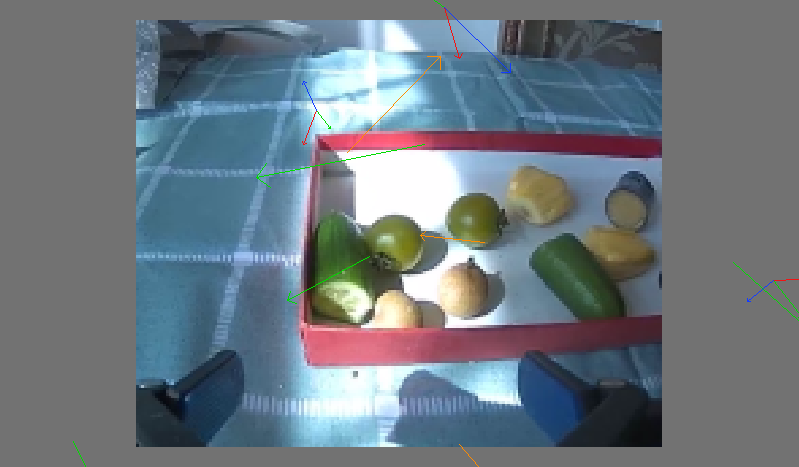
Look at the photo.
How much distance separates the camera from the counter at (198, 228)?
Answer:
Somewhere near 32.4 centimetres.
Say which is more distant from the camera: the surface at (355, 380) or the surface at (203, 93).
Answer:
My answer is the surface at (203, 93).
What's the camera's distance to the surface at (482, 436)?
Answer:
22.4 centimetres or so.
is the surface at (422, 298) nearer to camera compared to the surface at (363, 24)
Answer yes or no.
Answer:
yes
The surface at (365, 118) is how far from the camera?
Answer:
I'd estimate 45.8 centimetres.
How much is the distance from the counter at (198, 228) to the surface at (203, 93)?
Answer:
Around 22.8 centimetres.
